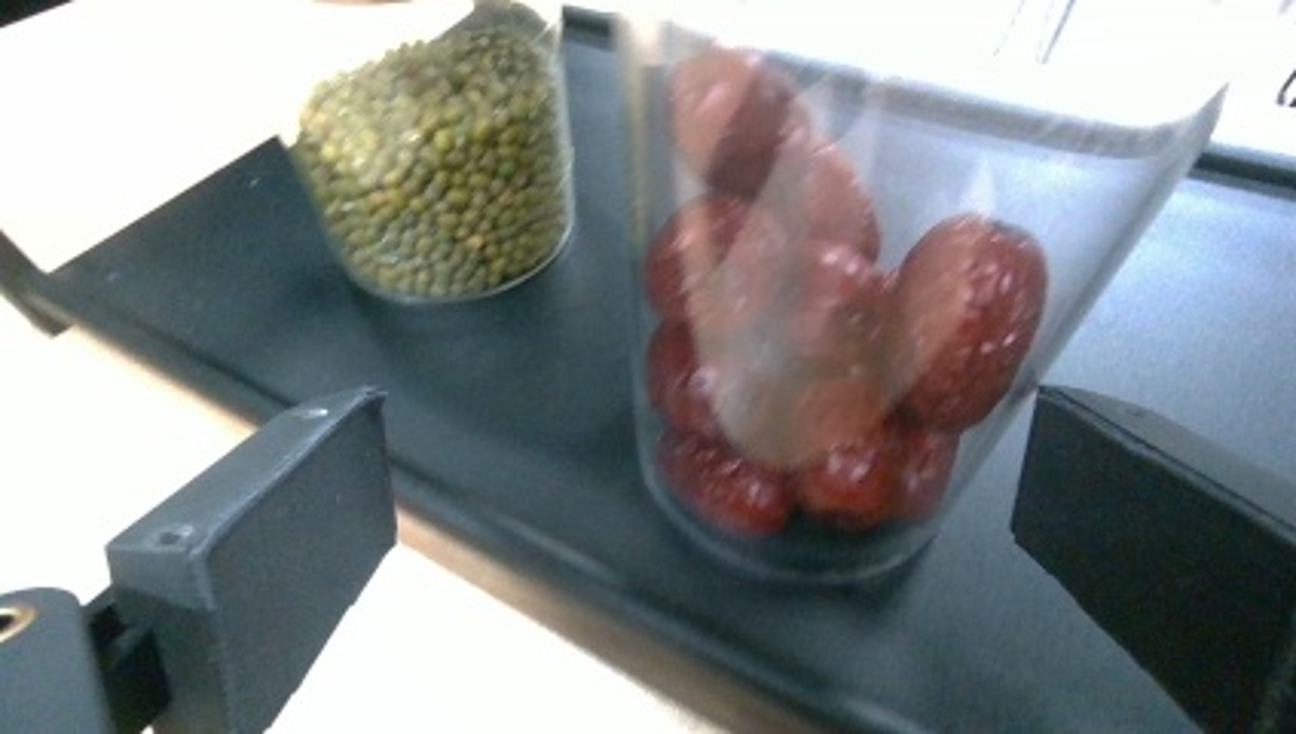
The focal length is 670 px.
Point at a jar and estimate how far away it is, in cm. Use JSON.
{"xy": [435, 139], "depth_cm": 13.4}
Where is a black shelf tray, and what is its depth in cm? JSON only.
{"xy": [964, 649], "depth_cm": 10.9}
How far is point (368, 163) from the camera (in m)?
0.136
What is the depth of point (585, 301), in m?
0.162
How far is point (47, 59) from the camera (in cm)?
27.6
